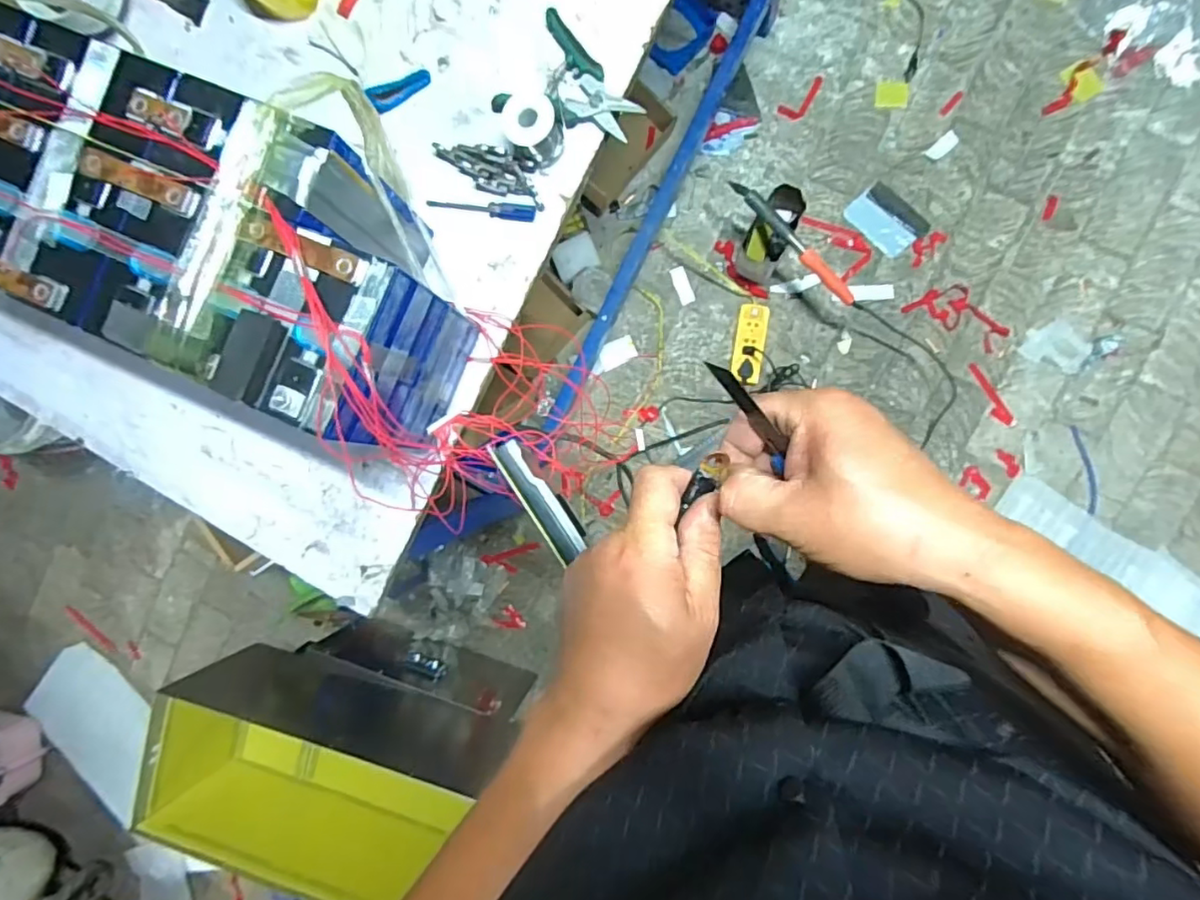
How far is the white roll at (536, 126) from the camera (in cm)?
62.6
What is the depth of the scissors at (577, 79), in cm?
63.8
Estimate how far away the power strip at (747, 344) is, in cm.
132.6
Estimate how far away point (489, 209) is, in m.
0.66
